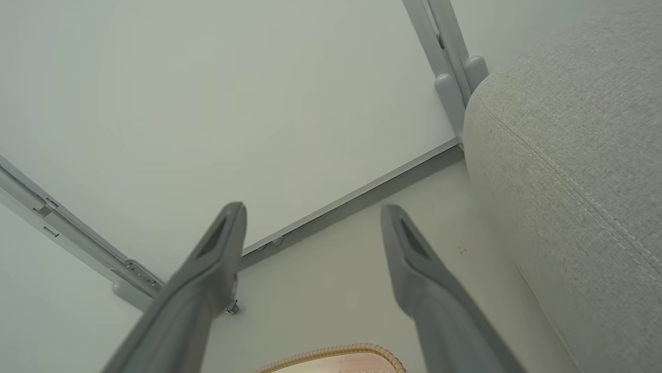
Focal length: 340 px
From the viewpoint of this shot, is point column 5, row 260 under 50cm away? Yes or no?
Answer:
no
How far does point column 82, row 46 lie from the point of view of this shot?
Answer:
approximately 63cm
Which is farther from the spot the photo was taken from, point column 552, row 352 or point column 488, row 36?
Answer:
point column 488, row 36
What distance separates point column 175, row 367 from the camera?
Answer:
approximately 6cm
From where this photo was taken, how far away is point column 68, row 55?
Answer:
approximately 63cm
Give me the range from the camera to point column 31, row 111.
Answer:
approximately 68cm
